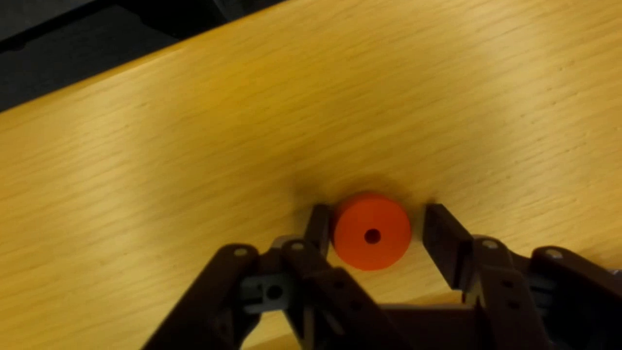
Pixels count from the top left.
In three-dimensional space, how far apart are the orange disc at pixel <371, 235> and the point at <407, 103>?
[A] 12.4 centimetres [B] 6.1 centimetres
B
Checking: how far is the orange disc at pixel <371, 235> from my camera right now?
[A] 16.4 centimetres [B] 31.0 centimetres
A
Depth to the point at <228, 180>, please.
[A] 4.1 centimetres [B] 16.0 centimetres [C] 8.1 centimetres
B
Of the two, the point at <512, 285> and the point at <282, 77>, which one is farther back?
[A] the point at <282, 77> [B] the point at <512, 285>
A
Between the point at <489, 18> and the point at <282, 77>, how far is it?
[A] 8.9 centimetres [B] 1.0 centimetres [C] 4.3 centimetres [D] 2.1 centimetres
A
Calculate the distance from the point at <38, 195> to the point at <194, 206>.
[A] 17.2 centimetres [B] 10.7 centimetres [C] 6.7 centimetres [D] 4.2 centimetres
C
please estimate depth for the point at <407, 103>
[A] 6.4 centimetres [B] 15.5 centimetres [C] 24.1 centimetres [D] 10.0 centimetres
B
